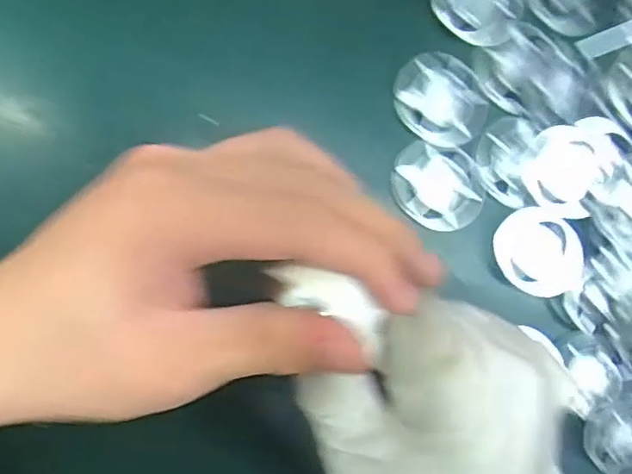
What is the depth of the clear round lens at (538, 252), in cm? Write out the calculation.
Edge pixels: (493, 253), (583, 253)
True span ≈ 4.3 cm
Span in the image = 583 − 493 = 90 px
Focal length ≈ 620 px
Depth = focal length × true span ÷ span in the image = 620 × 4.3 ÷ 90 = 29.6 cm
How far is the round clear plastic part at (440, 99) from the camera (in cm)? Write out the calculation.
Edge pixels: (393, 103), (489, 103)
True span ≈ 4.5 cm
Span in the image = 489 − 393 = 96 px
Depth = focal length × true span ÷ span in the image = 620 × 4.5 ÷ 96 = 29.1 cm
